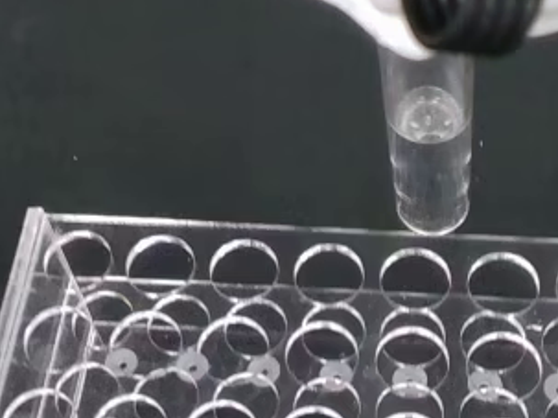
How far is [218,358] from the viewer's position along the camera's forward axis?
43.0 centimetres

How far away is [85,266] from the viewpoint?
1.484ft

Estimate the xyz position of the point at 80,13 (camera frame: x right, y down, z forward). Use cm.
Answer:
(-9.5, -9.4, 53.9)

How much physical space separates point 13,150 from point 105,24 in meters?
0.081

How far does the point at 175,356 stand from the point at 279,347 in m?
0.040

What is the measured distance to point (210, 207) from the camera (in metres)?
0.473

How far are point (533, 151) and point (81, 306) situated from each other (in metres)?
0.200

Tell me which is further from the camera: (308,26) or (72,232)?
(308,26)

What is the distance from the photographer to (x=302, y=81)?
508 millimetres

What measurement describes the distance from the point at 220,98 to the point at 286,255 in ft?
0.295

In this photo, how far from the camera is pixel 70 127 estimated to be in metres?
0.500

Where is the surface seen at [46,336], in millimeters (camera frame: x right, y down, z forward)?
(-81, 44, 393)

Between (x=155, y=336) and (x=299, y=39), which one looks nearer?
(x=155, y=336)

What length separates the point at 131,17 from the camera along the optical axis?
53.6 cm

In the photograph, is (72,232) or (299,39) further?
(299,39)

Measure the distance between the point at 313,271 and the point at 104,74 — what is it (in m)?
0.144

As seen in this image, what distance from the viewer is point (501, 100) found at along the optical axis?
49.8 centimetres

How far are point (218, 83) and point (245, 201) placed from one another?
6.7 cm

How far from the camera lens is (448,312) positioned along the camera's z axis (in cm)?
43.8

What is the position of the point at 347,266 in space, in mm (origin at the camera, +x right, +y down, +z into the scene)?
(27, 23, 452)

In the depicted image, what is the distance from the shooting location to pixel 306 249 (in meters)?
0.457
